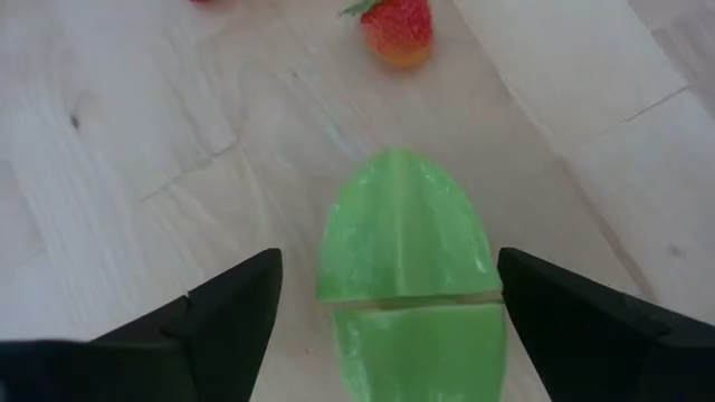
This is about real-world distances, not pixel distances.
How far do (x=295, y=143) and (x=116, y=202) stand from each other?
81 millimetres

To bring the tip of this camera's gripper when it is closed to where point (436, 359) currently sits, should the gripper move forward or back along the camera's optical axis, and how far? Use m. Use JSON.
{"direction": "back", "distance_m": 0.026}

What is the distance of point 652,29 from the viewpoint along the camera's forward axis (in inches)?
4.70

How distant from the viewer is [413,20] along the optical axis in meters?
0.12

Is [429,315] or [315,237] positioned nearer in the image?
[429,315]

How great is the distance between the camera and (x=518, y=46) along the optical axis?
0.13 metres

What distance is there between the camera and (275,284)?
0.10 metres

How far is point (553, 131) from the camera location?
4.83 inches

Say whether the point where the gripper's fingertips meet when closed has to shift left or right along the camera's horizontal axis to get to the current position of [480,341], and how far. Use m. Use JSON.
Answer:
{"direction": "right", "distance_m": 0.019}

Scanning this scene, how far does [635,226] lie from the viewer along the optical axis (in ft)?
0.38

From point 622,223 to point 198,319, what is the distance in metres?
0.13

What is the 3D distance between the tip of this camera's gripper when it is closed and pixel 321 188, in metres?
0.04

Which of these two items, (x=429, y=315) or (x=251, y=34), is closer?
(x=429, y=315)

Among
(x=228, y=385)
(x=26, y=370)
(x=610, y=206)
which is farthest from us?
(x=610, y=206)

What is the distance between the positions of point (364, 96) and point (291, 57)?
0.112 feet

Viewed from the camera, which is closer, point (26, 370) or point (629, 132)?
point (26, 370)

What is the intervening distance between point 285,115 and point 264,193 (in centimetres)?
3.1

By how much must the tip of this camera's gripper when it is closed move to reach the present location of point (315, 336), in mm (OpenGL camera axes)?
(-26, -29, -22)

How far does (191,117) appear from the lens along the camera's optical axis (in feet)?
0.48

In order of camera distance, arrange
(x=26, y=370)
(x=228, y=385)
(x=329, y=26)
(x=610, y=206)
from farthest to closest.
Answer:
(x=329, y=26)
(x=610, y=206)
(x=228, y=385)
(x=26, y=370)

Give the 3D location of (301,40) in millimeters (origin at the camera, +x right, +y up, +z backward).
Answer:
(-23, 64, -140)

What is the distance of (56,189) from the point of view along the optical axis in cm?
15.4

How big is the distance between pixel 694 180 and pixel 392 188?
0.10 m

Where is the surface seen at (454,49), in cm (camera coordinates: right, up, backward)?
(3.4, 5.6, -13.0)

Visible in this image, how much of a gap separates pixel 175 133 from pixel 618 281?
0.17 metres

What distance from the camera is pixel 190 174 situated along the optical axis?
0.474 ft

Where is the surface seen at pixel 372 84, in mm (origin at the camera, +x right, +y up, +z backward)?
(4, 45, -134)
